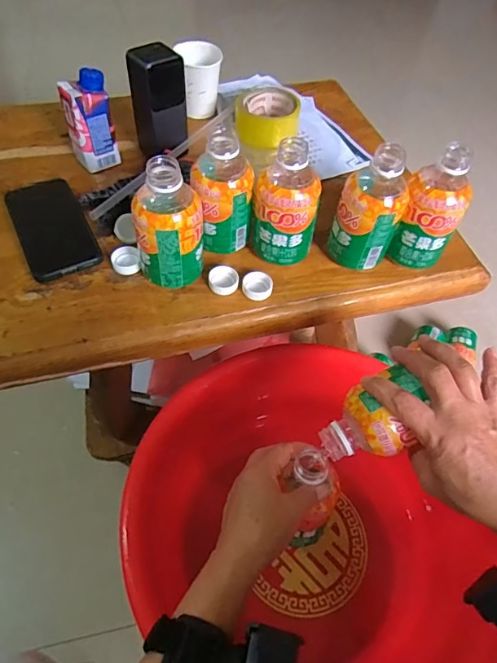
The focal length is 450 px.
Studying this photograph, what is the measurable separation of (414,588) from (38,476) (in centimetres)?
65.6

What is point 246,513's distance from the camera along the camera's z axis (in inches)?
14.27

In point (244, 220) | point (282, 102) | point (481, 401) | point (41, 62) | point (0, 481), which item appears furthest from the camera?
point (41, 62)

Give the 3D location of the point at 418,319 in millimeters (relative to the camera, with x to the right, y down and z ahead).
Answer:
(424, -29, 1130)

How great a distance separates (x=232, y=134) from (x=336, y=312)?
21.6 cm

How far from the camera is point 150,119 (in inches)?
22.39

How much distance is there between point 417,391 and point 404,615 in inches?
11.02

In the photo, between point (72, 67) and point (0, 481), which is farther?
point (72, 67)

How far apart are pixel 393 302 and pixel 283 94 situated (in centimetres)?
35.6

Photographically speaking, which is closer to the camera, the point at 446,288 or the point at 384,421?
the point at 384,421

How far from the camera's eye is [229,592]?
1.051 feet

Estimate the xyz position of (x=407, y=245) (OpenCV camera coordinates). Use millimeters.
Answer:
(175, -95, 498)

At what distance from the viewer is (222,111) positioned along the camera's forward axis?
2.240ft

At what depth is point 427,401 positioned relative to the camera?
14.17 inches

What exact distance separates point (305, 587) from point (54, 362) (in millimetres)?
370

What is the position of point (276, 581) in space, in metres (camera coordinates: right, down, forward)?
(0.032, 0.283, 0.512)

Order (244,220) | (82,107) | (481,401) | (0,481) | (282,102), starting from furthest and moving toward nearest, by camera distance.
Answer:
(0,481) → (282,102) → (82,107) → (244,220) → (481,401)

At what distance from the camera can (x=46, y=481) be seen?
0.824 meters

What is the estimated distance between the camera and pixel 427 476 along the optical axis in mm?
359

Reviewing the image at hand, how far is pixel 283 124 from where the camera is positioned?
2.104 ft

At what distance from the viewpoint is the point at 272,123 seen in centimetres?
64.4

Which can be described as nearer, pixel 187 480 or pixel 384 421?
pixel 384 421

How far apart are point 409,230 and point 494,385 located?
19.9cm
